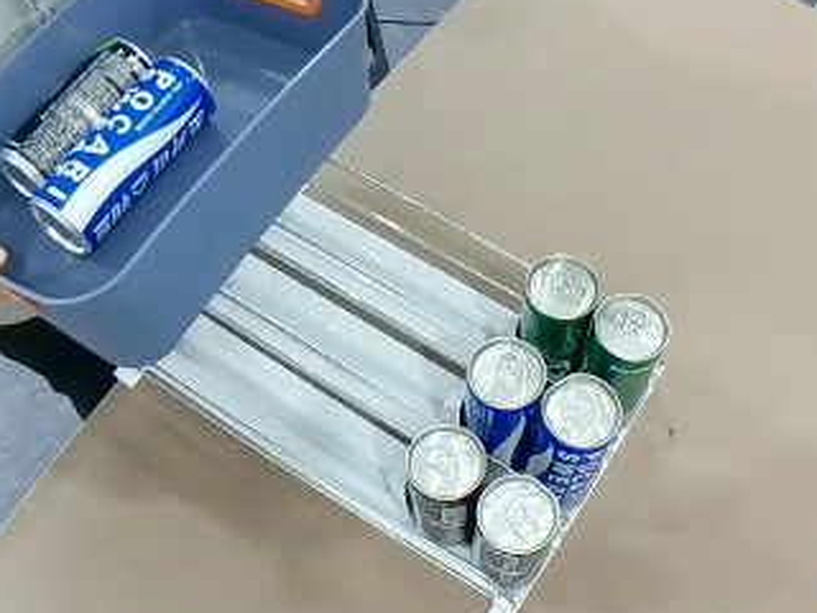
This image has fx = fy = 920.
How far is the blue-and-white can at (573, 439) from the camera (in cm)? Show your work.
Physical size ~ 4.7 cm
Endpoints: (539, 422), (605, 455)
Apparent size = sqrt((605 - 539)**2 + (455 - 422)**2) = 74 px
Distance = focal length * physical size / apparent size = 920 * 4.7 / 74 = 58.4 cm
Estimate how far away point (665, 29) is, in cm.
93.2
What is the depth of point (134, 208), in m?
0.56
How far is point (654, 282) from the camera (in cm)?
79.0
